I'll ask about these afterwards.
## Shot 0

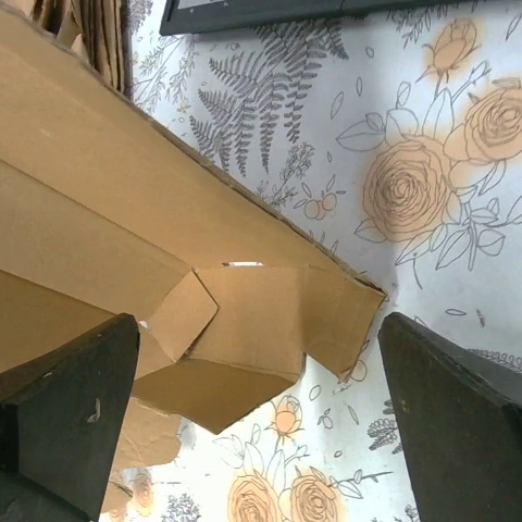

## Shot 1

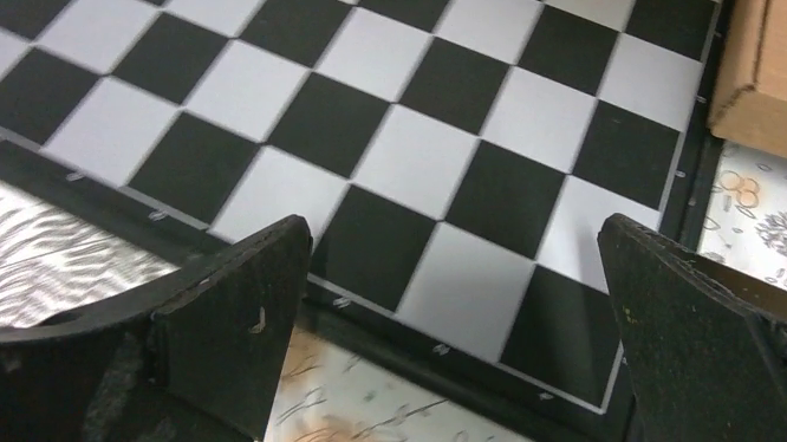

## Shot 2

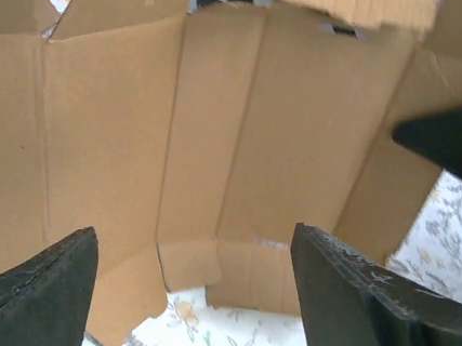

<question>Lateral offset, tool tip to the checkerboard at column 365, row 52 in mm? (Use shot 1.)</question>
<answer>Left 36 mm</answer>
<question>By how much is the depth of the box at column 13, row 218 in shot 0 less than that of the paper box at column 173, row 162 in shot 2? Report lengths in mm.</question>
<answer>113 mm</answer>
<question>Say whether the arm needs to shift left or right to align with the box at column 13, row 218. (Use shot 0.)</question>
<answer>Left</answer>
